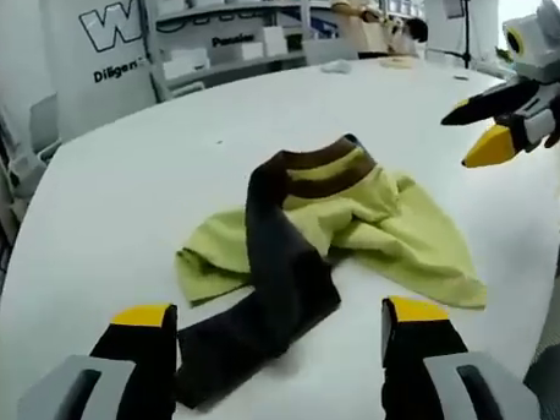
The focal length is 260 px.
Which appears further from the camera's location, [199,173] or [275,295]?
[199,173]

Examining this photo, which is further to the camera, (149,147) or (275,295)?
(149,147)

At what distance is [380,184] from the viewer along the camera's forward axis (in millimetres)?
269

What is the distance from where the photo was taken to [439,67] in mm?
1218

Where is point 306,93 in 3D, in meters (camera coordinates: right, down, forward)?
(0.083, -0.360, 0.749)

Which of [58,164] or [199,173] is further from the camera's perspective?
[58,164]

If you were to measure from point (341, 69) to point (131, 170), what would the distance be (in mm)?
952

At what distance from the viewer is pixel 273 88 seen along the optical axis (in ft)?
2.725

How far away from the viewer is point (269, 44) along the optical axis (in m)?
2.137

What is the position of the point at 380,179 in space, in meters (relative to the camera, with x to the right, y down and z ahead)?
(0.112, -0.032, 0.270)

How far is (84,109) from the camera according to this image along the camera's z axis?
179.8 centimetres

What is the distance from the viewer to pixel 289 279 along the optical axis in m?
0.171

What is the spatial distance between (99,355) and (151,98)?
2701mm

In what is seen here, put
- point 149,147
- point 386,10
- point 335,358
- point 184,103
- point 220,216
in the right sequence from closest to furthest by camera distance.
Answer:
point 335,358, point 220,216, point 149,147, point 184,103, point 386,10

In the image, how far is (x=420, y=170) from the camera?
1.187 ft

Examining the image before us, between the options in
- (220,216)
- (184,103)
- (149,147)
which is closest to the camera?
(220,216)

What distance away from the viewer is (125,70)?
188.5 centimetres

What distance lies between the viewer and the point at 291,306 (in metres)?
0.168

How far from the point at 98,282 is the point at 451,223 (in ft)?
1.393

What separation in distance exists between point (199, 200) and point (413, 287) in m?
0.289

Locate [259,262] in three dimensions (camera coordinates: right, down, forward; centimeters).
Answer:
(-1.5, 3.9, 18.8)

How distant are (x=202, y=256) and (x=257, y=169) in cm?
9.8

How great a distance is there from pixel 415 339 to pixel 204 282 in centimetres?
20.3
